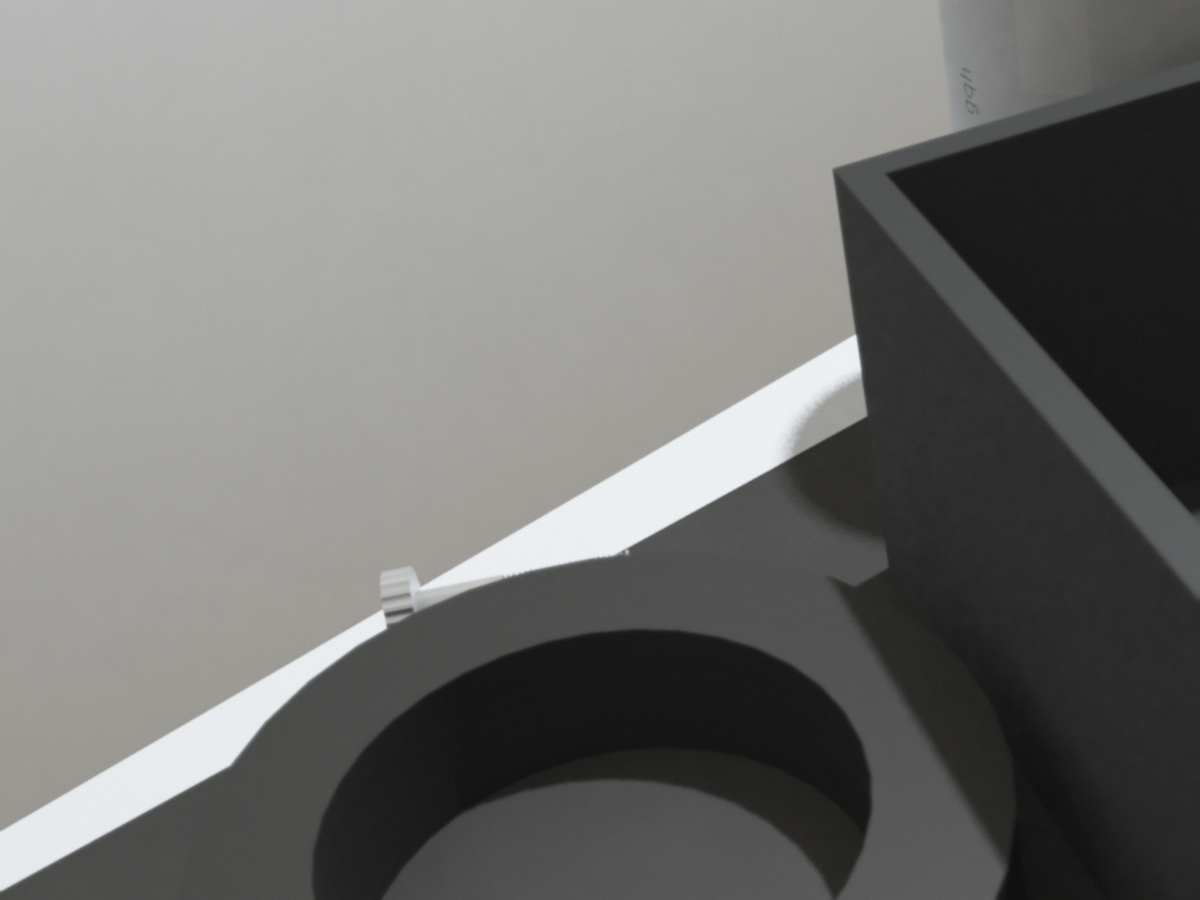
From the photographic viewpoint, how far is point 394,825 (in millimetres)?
313

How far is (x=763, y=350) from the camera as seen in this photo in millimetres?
904

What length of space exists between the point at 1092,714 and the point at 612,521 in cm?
13.0

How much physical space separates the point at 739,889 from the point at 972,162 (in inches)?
4.34

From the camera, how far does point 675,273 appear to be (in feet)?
2.816

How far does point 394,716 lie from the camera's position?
30.8 cm

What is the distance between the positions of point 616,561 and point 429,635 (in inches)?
1.22

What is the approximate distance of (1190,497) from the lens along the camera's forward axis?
349 mm

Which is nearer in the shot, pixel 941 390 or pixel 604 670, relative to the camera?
pixel 941 390

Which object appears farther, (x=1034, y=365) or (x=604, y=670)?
(x=604, y=670)

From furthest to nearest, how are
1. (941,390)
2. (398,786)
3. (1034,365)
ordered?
(398,786)
(941,390)
(1034,365)

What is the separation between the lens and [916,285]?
28.7cm

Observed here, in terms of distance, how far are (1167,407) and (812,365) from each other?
0.277 ft

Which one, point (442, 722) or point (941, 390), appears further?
point (442, 722)

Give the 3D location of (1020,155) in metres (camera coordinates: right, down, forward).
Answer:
(0.062, -0.043, 0.312)

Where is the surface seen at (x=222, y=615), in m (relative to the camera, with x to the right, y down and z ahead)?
(-0.140, 0.062, 0.789)

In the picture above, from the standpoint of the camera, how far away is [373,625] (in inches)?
14.49

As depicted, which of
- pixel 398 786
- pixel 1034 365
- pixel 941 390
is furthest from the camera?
pixel 398 786

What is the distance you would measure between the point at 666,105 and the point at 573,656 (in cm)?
53.3

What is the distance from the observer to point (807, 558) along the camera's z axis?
0.359 m

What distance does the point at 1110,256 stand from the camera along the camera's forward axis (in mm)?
325

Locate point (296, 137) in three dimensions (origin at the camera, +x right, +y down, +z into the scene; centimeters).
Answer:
(-10.5, -10.8, 73.3)

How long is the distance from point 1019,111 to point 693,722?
111 mm
